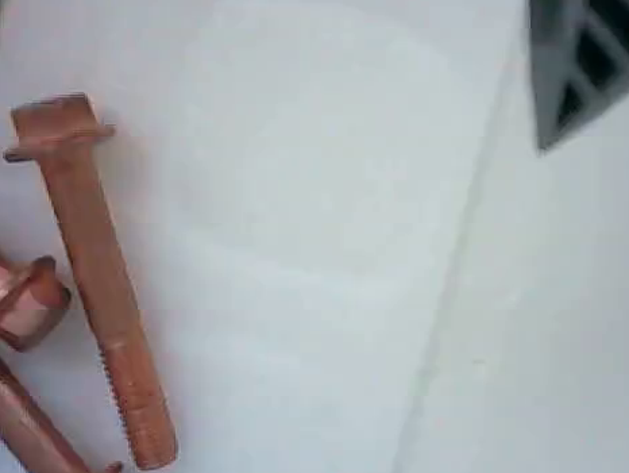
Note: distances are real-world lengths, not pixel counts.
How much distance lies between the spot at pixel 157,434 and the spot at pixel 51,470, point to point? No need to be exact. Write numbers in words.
Four centimetres
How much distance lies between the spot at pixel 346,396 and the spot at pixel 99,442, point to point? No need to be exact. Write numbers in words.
Ten centimetres
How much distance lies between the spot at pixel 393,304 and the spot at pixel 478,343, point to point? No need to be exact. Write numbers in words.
Four centimetres
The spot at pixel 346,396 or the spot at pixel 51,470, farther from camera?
The spot at pixel 346,396
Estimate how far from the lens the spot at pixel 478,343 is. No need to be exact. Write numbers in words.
Twenty-five centimetres
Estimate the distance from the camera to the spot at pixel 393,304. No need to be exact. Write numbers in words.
Twenty-five centimetres
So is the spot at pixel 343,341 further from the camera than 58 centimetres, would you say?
No
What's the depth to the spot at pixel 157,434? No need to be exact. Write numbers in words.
Twenty-two centimetres
